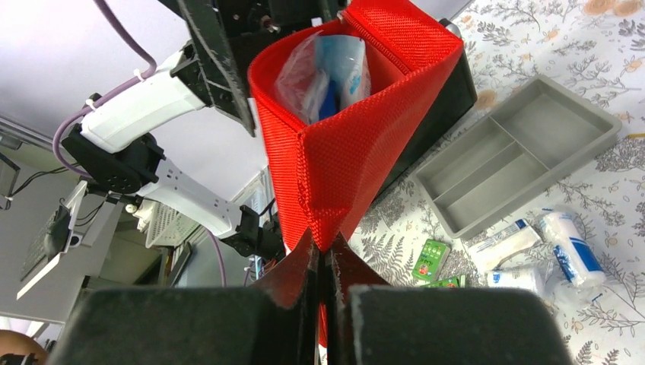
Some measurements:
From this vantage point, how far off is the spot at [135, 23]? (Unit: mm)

670 mm

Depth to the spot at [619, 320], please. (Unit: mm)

327 mm

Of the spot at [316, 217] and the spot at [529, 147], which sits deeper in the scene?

the spot at [529, 147]

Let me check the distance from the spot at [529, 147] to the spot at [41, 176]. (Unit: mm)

1092 mm

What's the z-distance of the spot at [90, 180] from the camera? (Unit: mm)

779 mm

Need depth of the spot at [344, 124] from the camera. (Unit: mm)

94 mm

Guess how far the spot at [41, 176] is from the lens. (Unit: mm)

839 mm

